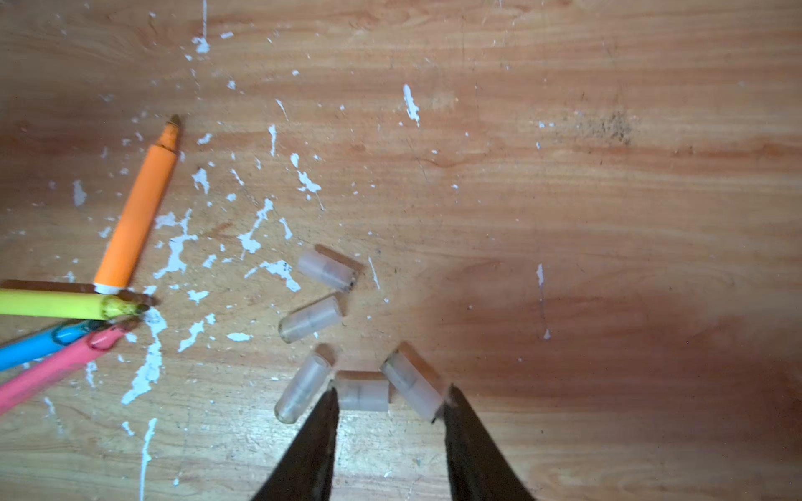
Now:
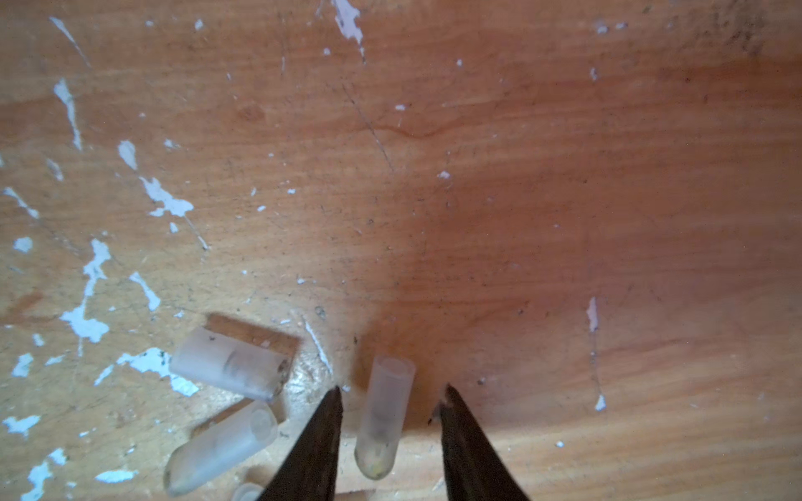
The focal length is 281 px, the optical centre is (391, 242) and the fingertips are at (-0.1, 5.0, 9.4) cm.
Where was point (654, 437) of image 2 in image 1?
[584, 365]
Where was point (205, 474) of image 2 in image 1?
[302, 329]
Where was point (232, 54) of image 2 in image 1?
[355, 121]
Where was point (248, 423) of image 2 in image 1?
[330, 303]
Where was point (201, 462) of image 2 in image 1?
[300, 321]
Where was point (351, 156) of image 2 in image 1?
[406, 172]
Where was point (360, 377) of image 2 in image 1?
[395, 294]
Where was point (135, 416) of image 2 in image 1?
[260, 300]
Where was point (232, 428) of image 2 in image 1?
[320, 305]
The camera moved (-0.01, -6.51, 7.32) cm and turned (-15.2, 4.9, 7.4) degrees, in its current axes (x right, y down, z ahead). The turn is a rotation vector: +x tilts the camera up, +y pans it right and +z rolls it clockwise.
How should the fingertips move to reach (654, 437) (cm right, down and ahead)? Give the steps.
Match in image 1: (584, 365)
Lens distortion: small
Without the rotation = (584, 365) rotated by (15.2, -4.9, -7.4) degrees = (548, 259)
Shift in y = 259 - 437 = -178 px
Pixels from centre = 259 - 242 = 17 px
Depth = (focal length × move down - pixels from centre × move ahead) / shift = (281 × (-6.51) - 17 × 7.32) / (-178) = (-1829.31 - 124.44) / (-178) = -1953.75 / (-178) = 11.0 cm
Right of the camera ≈ 10.3 cm
Down from the camera ≈ 7.2 cm
Offset = (right, down, depth) - fingertips = (10.3, 7.2, 11.0) - (-0.1, 5.0, 9.4) = (10.4, 2.2, 1.6) cm
If I closed now, would that point be between the fingertips? no
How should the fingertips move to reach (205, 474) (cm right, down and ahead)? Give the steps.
Match in image 1: (302, 329)
Lens distortion: small
Without the rotation = (302, 329) rotated by (15.2, -4.9, -7.4) degrees = (287, 265)
Shift in y = 265 - 474 = -209 px
Pixels from centre = 265 - 242 = 23 px
Depth = (focal length × move down - pixels from centre × move ahead) / shift = (281 × (-6.51) - 23 × 7.32) / (-209) = (-1829.31 - 168.36) / (-209) = -1997.67 / (-209) = 9.6 cm
Right of the camera ≈ -6.4 cm
Down from the camera ≈ 7.4 cm
Offset = (right, down, depth) - fingertips = (-6.4, 7.4, 9.6) - (-0.1, 5.0, 9.4) = (-6.3, 2.4, 0.2) cm
If I closed now, would that point be between the fingertips? no
